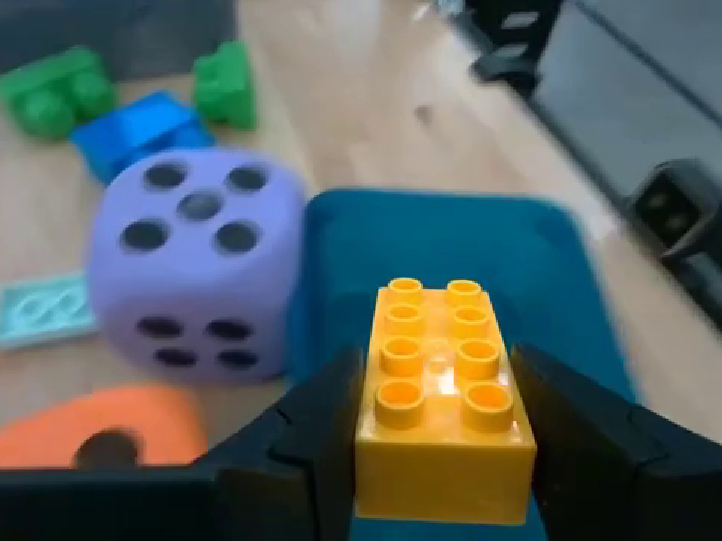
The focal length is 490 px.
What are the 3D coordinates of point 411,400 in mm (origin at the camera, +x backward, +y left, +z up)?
(-89, -9, -24)

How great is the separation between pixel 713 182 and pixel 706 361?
100 millimetres

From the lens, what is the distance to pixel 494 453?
0.263 ft

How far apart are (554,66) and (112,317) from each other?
2309mm

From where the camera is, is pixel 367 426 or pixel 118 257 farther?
pixel 118 257

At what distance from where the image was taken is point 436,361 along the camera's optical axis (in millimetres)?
102

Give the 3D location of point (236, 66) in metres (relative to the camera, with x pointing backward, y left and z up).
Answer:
(-0.343, 0.086, 0.141)

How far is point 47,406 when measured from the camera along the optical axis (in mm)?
221

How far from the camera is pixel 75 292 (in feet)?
0.81

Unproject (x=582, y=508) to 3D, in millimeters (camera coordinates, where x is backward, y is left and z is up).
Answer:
(-69, -33, -35)

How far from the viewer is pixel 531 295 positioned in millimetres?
255

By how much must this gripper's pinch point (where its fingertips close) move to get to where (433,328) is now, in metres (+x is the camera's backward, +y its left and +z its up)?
(-0.005, -0.001, 0.007)

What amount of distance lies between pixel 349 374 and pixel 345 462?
1.5 centimetres

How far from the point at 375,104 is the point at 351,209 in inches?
6.66

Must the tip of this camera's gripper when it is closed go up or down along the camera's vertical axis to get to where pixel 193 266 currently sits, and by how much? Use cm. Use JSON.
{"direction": "up", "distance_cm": 2.1}

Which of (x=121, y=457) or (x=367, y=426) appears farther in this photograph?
(x=121, y=457)

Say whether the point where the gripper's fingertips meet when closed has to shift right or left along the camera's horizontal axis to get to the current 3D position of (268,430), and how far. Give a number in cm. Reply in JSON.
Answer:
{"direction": "left", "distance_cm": 2.9}

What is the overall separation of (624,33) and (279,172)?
9.030 feet

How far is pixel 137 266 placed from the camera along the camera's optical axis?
0.17m

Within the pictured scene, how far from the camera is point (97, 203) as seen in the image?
29.8cm

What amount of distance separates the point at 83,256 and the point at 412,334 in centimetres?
23.2

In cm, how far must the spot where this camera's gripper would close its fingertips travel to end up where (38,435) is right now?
11.1

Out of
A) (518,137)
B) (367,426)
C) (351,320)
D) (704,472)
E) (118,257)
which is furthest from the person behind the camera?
(518,137)

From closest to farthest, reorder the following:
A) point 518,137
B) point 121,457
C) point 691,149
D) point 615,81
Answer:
point 121,457 → point 518,137 → point 691,149 → point 615,81

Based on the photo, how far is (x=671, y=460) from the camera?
5.6cm

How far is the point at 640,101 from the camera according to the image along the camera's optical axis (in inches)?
77.71

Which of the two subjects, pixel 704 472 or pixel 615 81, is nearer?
pixel 704 472
